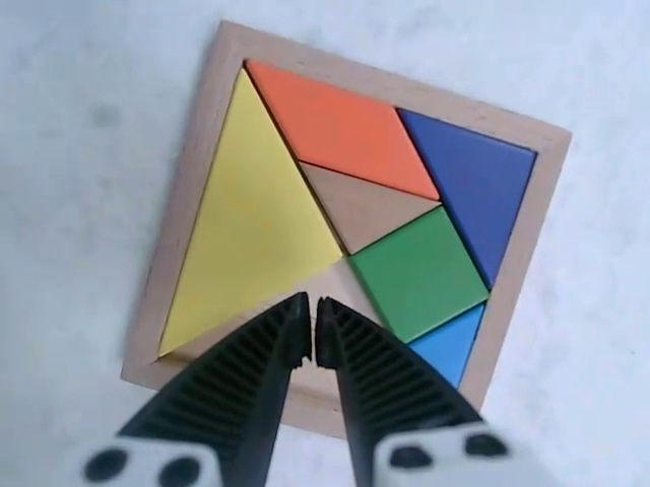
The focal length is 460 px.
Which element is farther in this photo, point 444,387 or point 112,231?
point 112,231

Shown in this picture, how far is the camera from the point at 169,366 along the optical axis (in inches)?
6.20

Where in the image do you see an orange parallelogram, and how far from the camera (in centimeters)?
(340, 126), 15.2 centimeters

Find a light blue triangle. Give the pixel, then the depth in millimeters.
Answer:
(447,346), 158 millimeters

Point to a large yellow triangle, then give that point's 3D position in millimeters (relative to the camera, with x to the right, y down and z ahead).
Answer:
(255, 224), at (-26, -6, 155)

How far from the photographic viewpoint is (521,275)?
0.525 ft

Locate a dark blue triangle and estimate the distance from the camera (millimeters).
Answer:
(472, 183), 156 millimeters

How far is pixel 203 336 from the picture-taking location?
158 millimetres

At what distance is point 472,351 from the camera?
6.27 inches

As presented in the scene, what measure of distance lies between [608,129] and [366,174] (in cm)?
8.8

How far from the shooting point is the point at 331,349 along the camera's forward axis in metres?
0.114

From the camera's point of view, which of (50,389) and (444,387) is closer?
(444,387)

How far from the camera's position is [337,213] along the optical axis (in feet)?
0.505

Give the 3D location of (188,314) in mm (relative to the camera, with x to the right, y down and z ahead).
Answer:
(-50, 24, 157)

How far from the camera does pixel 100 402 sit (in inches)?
6.30

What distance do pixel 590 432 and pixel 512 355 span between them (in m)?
0.043

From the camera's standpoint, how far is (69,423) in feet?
0.525

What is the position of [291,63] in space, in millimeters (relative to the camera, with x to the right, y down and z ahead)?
(-13, -59, 150)

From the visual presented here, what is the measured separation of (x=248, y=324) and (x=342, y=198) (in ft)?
0.191

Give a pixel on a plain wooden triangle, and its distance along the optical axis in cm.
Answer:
[366,208], 15.4 cm

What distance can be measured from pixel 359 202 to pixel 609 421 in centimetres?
12.4

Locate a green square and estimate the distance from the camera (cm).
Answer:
(421, 268), 15.6 cm
